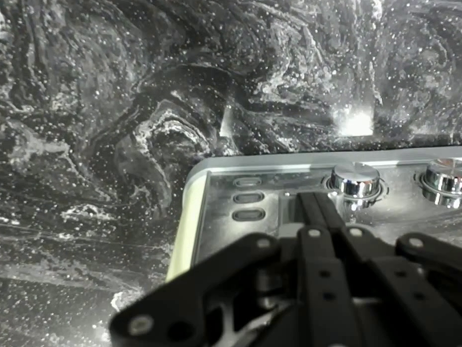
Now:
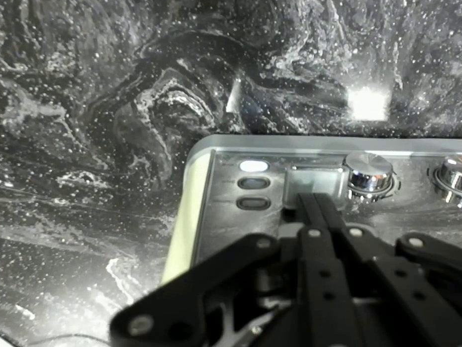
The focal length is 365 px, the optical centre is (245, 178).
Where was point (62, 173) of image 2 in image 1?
[66, 207]
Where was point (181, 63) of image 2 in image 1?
[175, 94]
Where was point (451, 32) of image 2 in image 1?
[420, 49]
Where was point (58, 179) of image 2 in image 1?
[63, 214]
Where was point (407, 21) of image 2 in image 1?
[378, 42]
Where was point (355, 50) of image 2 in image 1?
[334, 71]
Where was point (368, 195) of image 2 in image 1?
[359, 201]
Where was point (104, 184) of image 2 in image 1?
[107, 216]
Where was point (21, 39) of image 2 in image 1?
[28, 83]
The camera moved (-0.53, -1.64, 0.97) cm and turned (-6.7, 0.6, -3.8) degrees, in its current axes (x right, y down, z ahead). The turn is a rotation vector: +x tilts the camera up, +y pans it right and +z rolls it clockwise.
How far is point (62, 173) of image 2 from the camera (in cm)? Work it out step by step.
Match in image 1: (66, 207)
Lens distortion: small
With the camera's turn undone = (66, 207) rotated by (6.7, -0.6, 3.8) degrees = (61, 152)
Disparity in y = 152 - 173 = -21 px
Pixels from centre = 152 - 178 = -26 px
Depth = (focal length * move down - pixels from centre * move ahead) / disparity = (365 * (-1.64) - (-26) * 0.97) / (-21) = (-598.6 - (-25.22)) / (-21) = -573.38 / (-21) = 27.3 cm
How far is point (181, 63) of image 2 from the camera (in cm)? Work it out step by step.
Match in image 1: (175, 94)
Lens distortion: small
With the camera's turn undone = (175, 94) rotated by (6.7, -0.6, 3.8) degrees = (176, 43)
Disparity in y = 43 - 63 = -20 px
Pixels from centre = 43 - 178 = -135 px
Depth = (focal length * move down - pixels from centre * move ahead) / disparity = (365 * (-1.64) - (-135) * 0.97) / (-20) = (-598.6 - (-130.95)) / (-20) = -467.65 / (-20) = 23.4 cm
